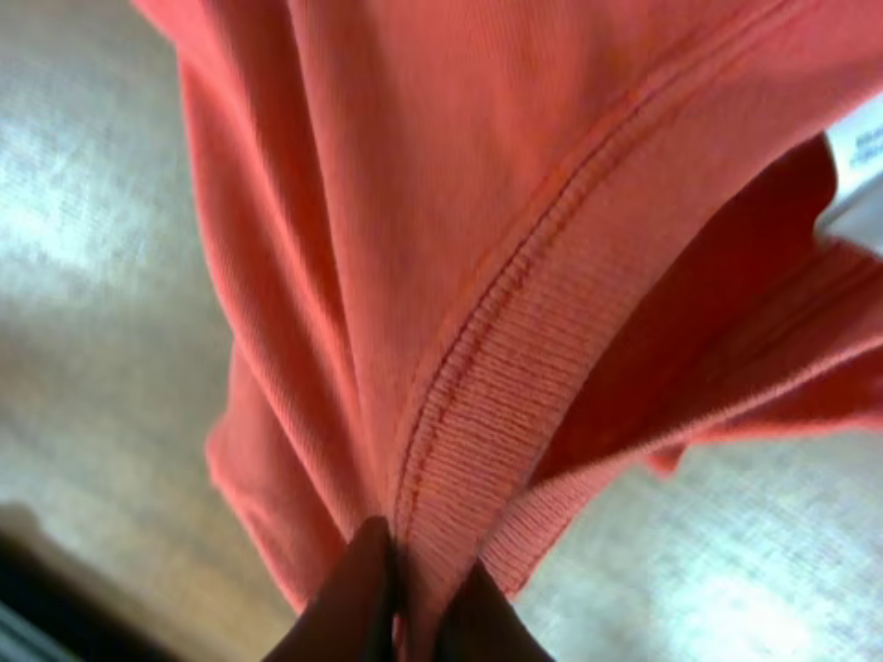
How much lateral travel brings the tool tip in line with the T-shirt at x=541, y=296?
right by 1.8 cm

Looking through the gripper camera, what's the vertical distance between the gripper's aim line and the T-shirt?
up by 4.3 cm

i need the depth for the T-shirt
7.8 cm

